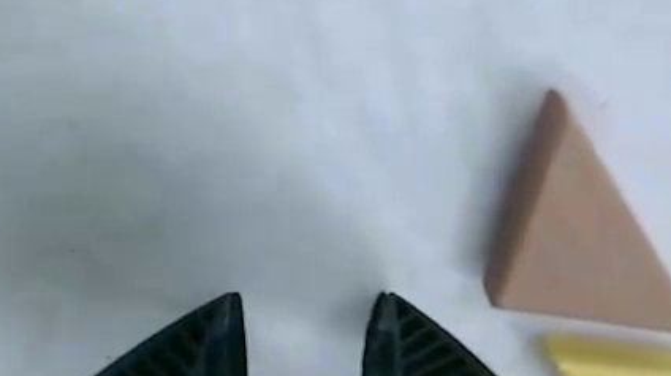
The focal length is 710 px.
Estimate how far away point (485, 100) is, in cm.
10.2
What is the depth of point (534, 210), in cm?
10.3
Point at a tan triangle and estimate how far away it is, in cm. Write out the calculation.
Location: (572, 251)
Endpoints: (488, 293), (628, 210)
Apparent span = sqrt((628 - 488)^2 + (293 - 210)^2) = 163 px
Actual span: about 2.3 cm
Depth = focal length * actual span / apparent span = 710 * 2.3 / 163 = 10.0 cm
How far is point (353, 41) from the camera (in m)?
0.099
